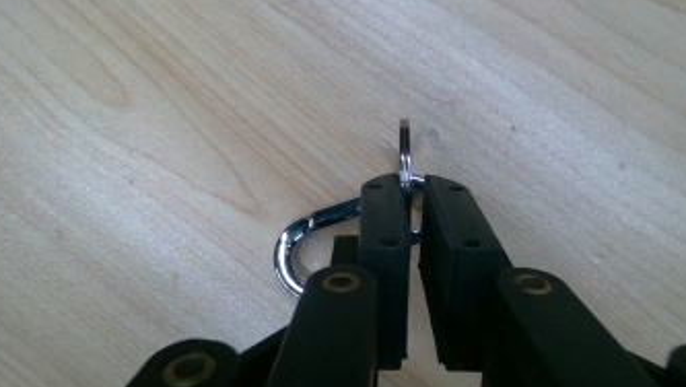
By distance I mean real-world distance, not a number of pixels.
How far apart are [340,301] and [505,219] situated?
7.2cm

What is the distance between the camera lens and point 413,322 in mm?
115

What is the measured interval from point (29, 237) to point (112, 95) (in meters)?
0.04

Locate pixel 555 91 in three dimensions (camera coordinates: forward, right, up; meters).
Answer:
(0.124, 0.061, 0.029)

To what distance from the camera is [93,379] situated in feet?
0.41

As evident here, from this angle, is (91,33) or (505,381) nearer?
(505,381)

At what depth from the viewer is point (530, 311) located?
2.49 inches

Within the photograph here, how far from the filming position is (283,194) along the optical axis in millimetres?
127

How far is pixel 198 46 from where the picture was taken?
13.1 centimetres

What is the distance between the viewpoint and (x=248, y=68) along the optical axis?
13.0 cm

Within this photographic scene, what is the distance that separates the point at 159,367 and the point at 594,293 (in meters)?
0.11

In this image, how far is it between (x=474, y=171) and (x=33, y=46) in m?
0.13

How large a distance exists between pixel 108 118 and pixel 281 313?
0.07 meters

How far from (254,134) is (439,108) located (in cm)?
5.3

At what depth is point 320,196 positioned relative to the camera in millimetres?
126

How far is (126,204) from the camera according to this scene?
129 mm

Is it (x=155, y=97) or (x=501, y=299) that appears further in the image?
(x=155, y=97)

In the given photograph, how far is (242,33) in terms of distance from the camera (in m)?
0.13

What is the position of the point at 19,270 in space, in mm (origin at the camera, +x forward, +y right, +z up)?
(129, -89, -21)

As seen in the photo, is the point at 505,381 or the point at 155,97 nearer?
the point at 505,381

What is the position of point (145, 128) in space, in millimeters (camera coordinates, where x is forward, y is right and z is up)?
(130, -55, 18)
